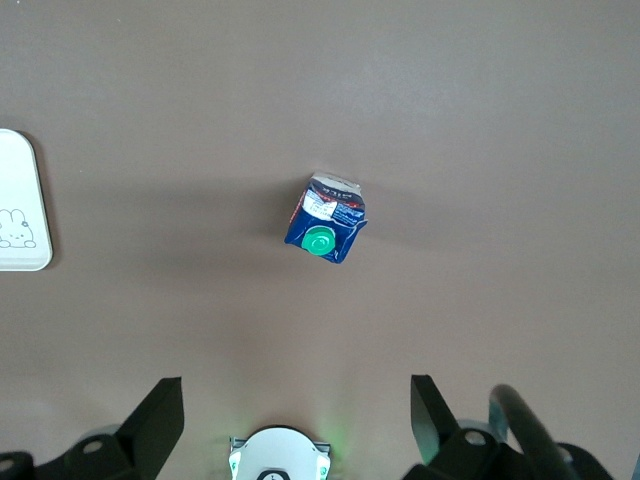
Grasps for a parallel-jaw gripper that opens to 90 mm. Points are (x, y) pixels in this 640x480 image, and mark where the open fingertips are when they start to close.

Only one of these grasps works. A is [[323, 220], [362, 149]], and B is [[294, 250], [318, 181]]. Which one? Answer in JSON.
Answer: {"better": "B", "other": "finger_hits_object"}

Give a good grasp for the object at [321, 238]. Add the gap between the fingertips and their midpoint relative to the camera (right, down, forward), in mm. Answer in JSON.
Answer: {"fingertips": [[288, 209], [363, 240]], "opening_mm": 90, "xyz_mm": [5, -18, 430]}

